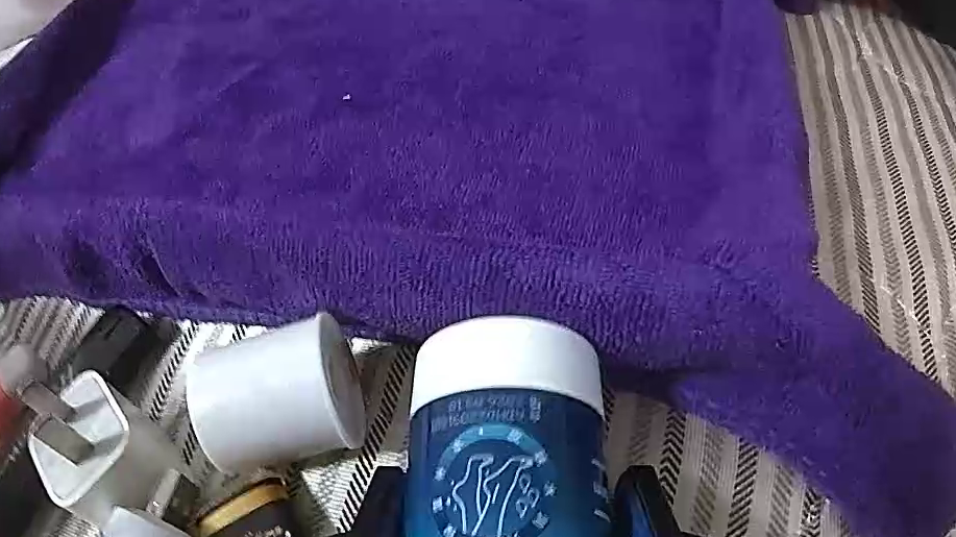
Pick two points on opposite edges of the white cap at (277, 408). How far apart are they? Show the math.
True size: about 2.7 cm
Opposite edges: (256, 334), (293, 463)
Apparent size = sqrt((293 - 256)^2 + (463 - 334)^2) = 134 px
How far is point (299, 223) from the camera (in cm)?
12.5
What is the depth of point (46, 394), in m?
0.111
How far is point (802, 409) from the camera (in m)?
0.109
